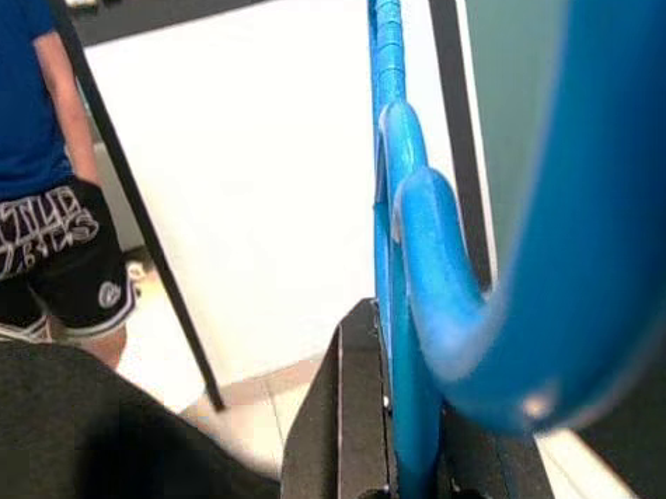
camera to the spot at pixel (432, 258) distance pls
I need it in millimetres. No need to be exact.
Its depth is about 60 mm.
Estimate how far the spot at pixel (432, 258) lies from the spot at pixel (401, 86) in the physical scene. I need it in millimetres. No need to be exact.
Estimated: 60 mm.
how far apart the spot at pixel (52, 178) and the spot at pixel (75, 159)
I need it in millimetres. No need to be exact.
About 59 mm, straight-line.
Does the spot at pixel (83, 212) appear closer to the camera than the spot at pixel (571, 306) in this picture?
No
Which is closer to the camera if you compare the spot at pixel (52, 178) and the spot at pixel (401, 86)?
The spot at pixel (401, 86) is closer to the camera.
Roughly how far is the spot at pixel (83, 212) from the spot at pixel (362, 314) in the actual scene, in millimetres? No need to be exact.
It comes to 1172 mm.
